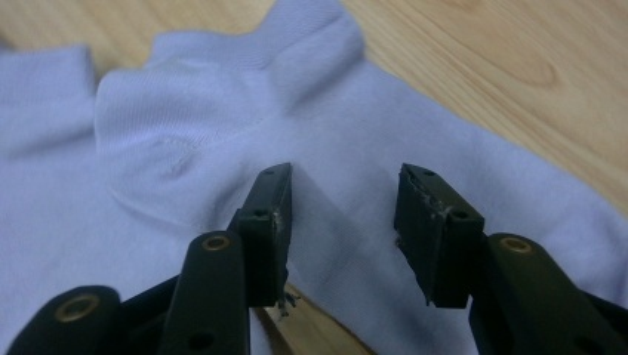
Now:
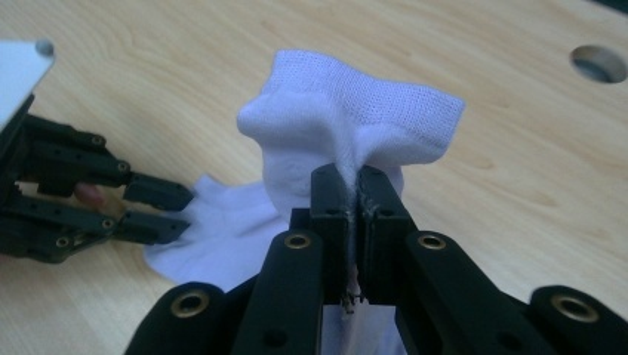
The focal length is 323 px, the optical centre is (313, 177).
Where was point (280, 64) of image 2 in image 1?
moved
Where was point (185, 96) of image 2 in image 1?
out of view
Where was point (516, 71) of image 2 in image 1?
out of view
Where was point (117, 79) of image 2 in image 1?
out of view
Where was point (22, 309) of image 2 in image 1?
out of view
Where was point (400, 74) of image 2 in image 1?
out of view
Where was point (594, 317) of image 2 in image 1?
on the gripper
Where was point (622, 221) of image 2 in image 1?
out of view
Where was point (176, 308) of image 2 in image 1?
on the gripper
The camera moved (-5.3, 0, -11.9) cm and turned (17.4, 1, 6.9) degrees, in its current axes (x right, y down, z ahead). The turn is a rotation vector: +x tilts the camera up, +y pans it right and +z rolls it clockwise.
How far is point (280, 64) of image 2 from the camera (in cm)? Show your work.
Same point in image 1: it moved, so can't triangulate
Depth ≈ 9.8 cm
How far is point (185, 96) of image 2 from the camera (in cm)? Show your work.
Same point in image 1: out of view, so can't triangulate
Depth ≈ 28.4 cm
